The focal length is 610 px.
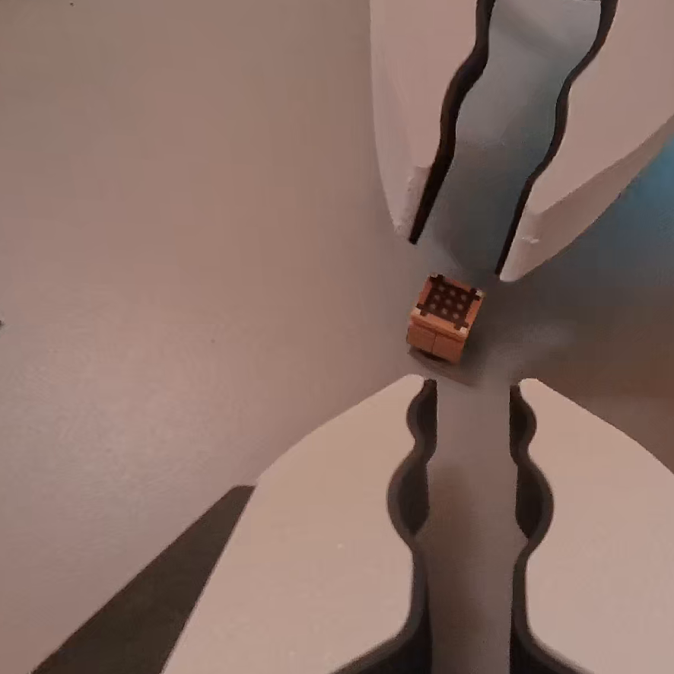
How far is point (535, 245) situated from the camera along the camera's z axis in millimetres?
139

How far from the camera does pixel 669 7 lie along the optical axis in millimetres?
120

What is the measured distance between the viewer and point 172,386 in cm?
17.1

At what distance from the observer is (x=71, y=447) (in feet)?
0.534

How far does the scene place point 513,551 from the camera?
14.5 cm

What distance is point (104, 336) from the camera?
17.9 cm

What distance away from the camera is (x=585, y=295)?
18.8cm

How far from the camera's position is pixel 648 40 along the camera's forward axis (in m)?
0.122

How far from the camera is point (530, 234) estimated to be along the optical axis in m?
0.138
